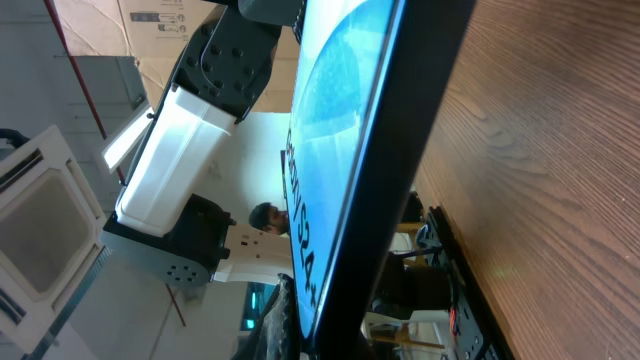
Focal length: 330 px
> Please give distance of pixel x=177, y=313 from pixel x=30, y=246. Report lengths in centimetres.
292.1cm or so.
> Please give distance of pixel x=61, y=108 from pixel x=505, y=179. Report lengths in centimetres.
399.0cm or so.
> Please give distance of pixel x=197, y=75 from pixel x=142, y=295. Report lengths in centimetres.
446.9cm or so.
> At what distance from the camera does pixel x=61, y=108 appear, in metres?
Approximately 3.182m.
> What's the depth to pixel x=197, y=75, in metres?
Roughly 0.236m.
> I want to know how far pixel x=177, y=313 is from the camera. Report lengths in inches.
That's 175.2in.
